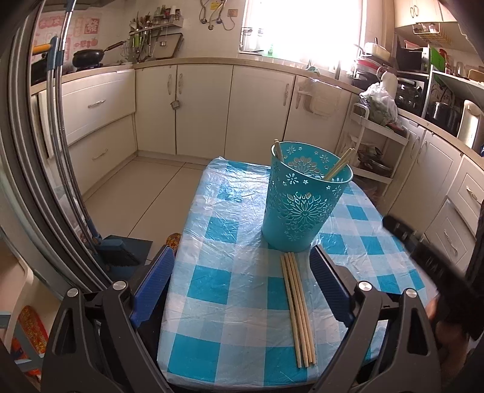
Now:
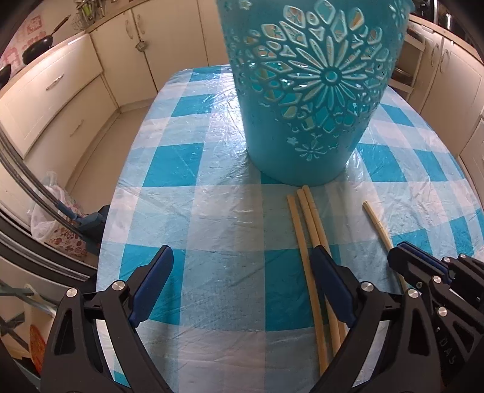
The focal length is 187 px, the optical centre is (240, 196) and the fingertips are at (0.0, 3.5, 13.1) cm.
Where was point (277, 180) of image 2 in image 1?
[275, 248]
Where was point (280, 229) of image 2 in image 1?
[276, 269]
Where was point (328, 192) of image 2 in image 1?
[298, 256]
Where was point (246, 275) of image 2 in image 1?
[259, 285]
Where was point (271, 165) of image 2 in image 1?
[273, 241]
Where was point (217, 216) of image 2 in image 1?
[246, 259]
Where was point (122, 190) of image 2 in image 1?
[190, 236]
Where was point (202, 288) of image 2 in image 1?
[239, 288]
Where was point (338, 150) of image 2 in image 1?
[305, 237]
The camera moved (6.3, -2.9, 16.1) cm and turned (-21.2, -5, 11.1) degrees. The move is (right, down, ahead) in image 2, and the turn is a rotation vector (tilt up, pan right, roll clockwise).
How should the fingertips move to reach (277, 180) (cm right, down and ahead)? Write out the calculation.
Same point in image 1: (275, 248)
Lens distortion: too large to triangulate
Estimated depth ≈ 15.5 cm
Right of the camera = (x - centre x) · depth / focal length = (277 - 240) · 15.5 / 187 = 3.1 cm
Down from the camera = (y - centre y) · depth / focal length = (180 - 196) · 15.5 / 187 = -1.3 cm
Offset = (right, down, depth) - fingertips = (3.1, -1.3, 15.5) - (0.0, 3.5, 13.1) = (3.1, -4.8, 2.4) cm
If I closed now, would that point be between the fingertips? no
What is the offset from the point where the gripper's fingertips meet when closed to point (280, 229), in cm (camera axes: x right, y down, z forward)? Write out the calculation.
Same point in image 1: (276, 269)
Lens distortion: too large to triangulate
Estimated depth ≈ 13.2 cm
Right of the camera = (x - centre x) · depth / focal length = (280 - 240) · 13.2 / 187 = 2.8 cm
Down from the camera = (y - centre y) · depth / focal length = (229 - 196) · 13.2 / 187 = 2.3 cm
Offset = (right, down, depth) - fingertips = (2.8, 2.3, 13.2) - (0.0, 3.5, 13.1) = (2.8, -1.2, 0.1) cm
If I closed now, would that point be between the fingertips? maybe
